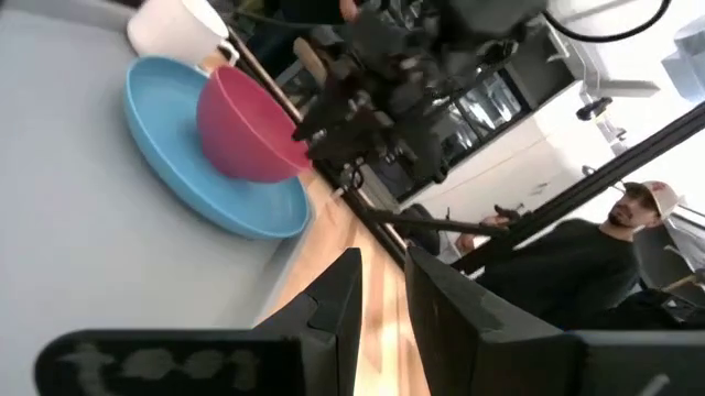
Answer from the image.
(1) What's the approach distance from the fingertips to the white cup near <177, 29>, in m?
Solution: About 0.368 meters along the axis.
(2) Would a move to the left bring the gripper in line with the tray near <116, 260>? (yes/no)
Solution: Yes
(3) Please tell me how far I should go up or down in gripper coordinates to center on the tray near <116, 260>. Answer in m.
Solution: The gripper should go 0.076 meters down.
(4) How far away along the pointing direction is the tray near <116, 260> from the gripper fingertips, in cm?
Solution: Roughly 13.5 centimeters ahead of the tips.
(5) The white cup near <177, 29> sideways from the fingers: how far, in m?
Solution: My estimate is 0.223 meters to the left.
